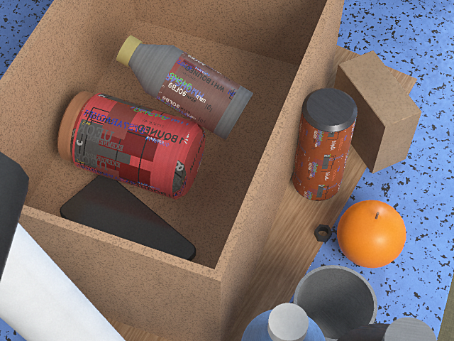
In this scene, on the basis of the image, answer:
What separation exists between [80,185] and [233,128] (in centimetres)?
18.3

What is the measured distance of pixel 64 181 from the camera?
88.6 centimetres

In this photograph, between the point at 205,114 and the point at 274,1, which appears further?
the point at 274,1

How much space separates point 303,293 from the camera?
29.52 inches

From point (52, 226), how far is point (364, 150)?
37.3 centimetres

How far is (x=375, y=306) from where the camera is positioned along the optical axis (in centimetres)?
70.7

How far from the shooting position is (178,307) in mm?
716

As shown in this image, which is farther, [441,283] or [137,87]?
[137,87]

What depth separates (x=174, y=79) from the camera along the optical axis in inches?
31.79

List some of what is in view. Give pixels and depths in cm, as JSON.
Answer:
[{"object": "bottle", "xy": [186, 84], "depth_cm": 80.7}, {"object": "jar", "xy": [131, 143], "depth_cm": 82.0}]

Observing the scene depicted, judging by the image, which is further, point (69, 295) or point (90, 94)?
point (90, 94)

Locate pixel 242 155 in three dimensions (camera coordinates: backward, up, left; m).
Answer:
(-0.907, 0.017, -0.017)

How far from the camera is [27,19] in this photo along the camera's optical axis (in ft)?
3.35

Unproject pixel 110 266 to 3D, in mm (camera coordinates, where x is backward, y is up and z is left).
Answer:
(-696, -82, 99)

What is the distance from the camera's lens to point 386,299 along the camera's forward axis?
818 millimetres

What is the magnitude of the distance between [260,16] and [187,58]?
153 millimetres

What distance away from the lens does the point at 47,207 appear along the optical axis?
34.20 inches

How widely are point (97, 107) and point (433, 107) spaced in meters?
0.39
